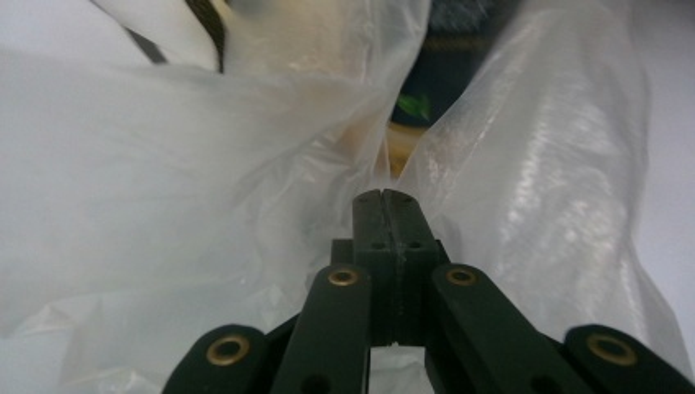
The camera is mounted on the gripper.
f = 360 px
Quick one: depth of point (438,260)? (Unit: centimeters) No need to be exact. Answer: around 8 cm
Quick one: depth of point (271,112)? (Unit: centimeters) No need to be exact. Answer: around 16 cm
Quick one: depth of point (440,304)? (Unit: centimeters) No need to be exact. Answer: around 7 cm
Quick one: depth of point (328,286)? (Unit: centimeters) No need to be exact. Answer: around 7 cm
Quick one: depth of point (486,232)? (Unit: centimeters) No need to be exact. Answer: around 14 cm
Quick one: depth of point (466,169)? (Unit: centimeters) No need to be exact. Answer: around 16 cm
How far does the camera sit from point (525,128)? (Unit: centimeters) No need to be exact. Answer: around 16 cm
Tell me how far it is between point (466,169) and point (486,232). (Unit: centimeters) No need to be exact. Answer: around 3 cm
